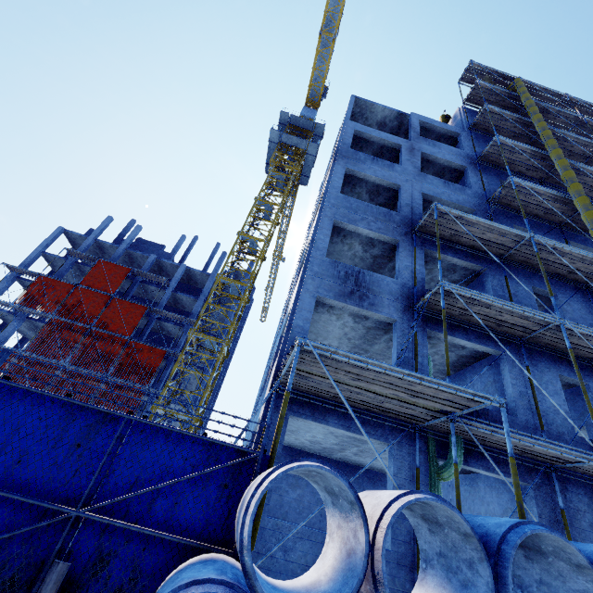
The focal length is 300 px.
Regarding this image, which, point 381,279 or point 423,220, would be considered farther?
point 423,220

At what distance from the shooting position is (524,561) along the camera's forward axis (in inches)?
145

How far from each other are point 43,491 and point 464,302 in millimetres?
10700

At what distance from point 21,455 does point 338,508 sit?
4.00 meters

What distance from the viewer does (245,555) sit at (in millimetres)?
2568

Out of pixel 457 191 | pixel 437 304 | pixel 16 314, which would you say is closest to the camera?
pixel 437 304

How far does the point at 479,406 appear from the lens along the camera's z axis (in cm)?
609

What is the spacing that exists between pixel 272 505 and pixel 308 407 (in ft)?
27.5

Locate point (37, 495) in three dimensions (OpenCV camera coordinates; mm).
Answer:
(-3134, 2405, 3588)

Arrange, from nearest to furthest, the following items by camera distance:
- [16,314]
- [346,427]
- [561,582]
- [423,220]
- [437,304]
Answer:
[561,582]
[346,427]
[437,304]
[423,220]
[16,314]

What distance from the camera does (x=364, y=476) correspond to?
14656 mm

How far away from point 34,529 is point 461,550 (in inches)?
189

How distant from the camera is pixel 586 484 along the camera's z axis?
27.7 ft

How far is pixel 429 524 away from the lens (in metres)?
3.60

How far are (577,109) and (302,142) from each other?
23.4 meters

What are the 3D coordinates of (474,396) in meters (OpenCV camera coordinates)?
(3.48, 1.94, 5.79)

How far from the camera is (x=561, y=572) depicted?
10.8 feet

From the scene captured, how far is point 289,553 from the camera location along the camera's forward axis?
6301 millimetres

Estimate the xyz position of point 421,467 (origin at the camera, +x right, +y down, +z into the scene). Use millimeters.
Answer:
(3267, 4482, 7773)

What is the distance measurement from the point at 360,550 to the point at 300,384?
472cm

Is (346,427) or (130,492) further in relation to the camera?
(346,427)

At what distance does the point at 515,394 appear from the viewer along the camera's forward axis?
9.56m
